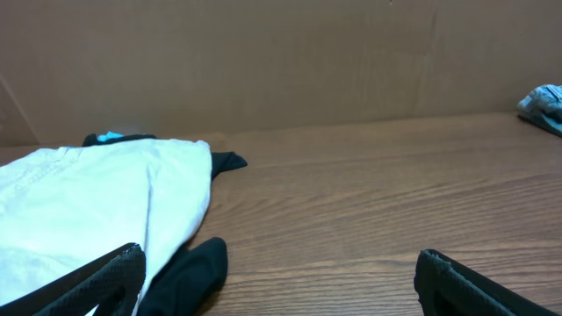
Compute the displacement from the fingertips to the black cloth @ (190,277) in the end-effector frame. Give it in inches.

3 inches to the left, 5 inches down and 4 inches forward.

